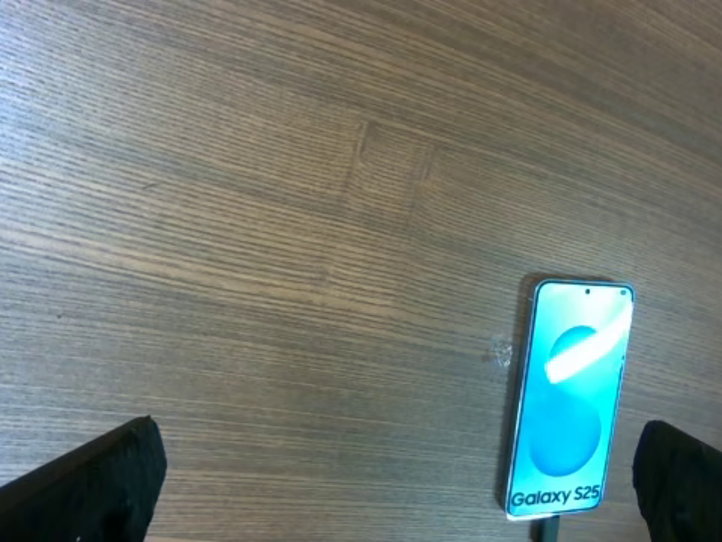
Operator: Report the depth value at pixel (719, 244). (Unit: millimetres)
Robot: Maybe 305mm.
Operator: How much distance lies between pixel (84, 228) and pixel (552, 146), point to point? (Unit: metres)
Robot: 0.234m or so.
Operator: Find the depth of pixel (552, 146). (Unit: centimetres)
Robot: It's roughly 26.5cm from the lens.
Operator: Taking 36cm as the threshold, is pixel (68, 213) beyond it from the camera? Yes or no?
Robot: no
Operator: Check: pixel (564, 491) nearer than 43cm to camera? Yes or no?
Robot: yes
